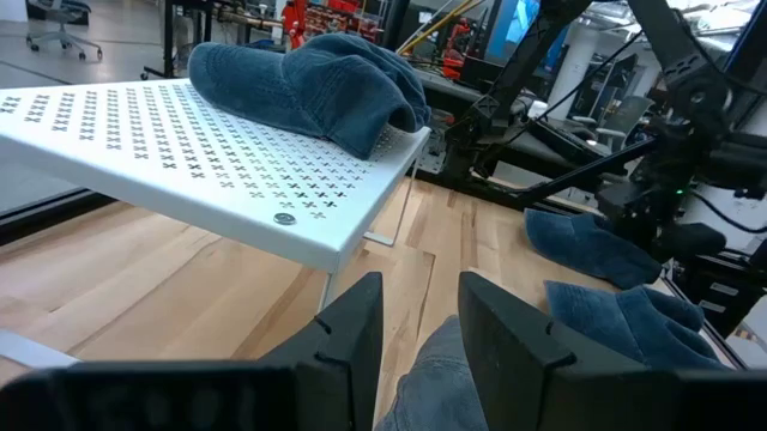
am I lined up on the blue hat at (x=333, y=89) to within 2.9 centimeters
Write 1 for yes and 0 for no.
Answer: 0
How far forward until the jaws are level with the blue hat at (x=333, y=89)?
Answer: 21.4 centimeters
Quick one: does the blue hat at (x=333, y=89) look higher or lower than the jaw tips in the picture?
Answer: higher
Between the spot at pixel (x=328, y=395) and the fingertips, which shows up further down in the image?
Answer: the spot at pixel (x=328, y=395)
